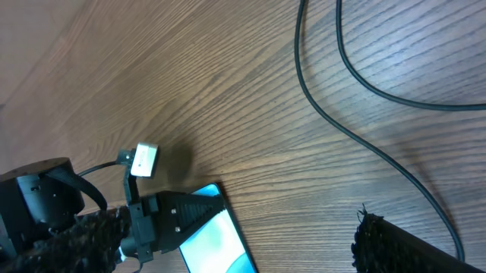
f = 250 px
The horizontal and vertical correction to target the phone is 3.6 cm to the left and 21.3 cm down.
The phone lies ahead of the gripper tips, along the gripper axis, by 16.6 cm.
